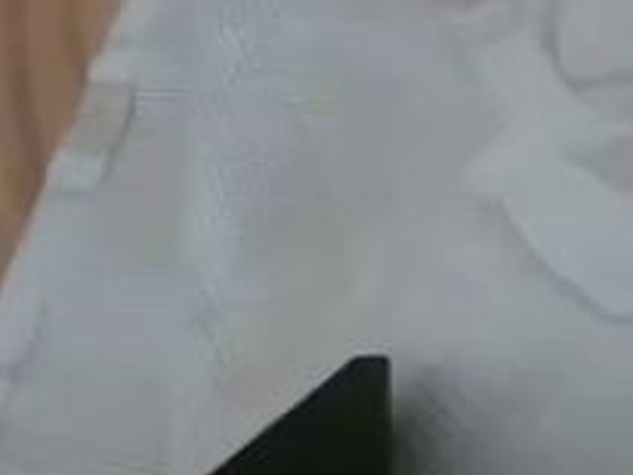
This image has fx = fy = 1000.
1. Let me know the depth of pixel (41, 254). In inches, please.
8.5 in
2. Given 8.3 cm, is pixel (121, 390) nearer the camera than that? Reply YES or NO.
NO
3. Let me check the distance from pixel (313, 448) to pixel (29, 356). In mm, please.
136 mm
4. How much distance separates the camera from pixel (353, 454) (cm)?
8.2 cm
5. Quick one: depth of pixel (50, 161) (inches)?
8.9 in
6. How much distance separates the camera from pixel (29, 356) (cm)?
20.6 cm
